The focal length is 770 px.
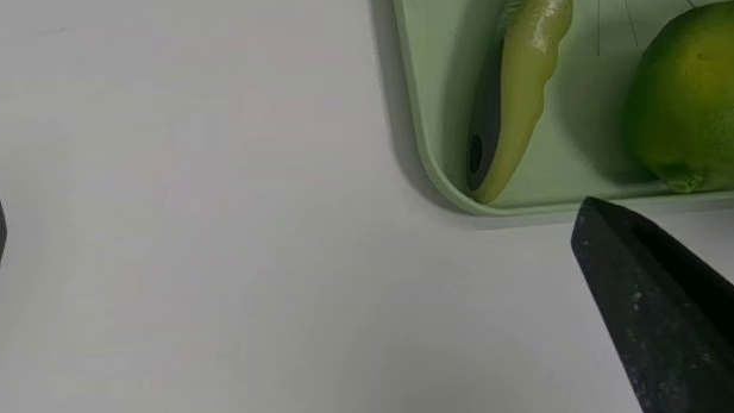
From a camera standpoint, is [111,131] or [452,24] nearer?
[111,131]

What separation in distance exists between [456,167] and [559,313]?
78mm

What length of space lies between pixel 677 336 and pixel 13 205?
243 mm

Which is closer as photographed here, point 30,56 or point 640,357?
point 640,357

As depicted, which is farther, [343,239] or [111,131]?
[343,239]

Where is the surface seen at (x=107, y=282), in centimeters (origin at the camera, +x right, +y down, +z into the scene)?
(-9.9, 2.9, 28.2)

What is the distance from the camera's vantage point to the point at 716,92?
330 mm

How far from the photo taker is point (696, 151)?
1.107 ft

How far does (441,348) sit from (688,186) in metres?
0.126

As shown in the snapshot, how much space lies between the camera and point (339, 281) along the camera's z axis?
316 mm

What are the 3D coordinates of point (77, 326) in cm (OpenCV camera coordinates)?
(-10.9, 4.5, 27.4)

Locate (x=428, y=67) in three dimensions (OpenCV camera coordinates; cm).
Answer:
(2.5, -6.1, 35.1)

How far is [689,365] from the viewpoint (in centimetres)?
10.4

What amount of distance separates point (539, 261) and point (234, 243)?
0.445 feet

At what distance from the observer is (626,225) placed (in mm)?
126

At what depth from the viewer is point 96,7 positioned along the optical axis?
306 millimetres

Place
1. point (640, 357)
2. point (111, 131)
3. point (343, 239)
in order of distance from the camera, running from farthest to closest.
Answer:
point (343, 239), point (111, 131), point (640, 357)

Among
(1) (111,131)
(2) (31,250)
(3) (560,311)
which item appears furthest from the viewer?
(3) (560,311)

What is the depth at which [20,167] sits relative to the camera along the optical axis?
0.279 m

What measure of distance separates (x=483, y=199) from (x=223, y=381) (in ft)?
0.426

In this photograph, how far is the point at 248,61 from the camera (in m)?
0.324

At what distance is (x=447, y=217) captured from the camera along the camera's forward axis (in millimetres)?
341

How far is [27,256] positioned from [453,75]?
7.84 inches
